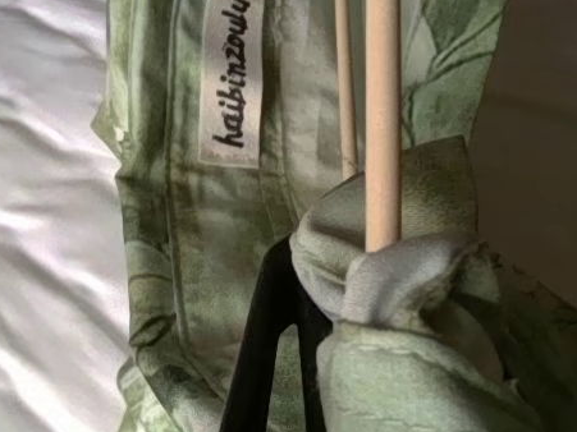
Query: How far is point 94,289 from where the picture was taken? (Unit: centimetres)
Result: 45.3 centimetres
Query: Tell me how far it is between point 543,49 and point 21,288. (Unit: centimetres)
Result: 36.1 centimetres
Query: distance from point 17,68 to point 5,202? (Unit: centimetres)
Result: 9.7 centimetres
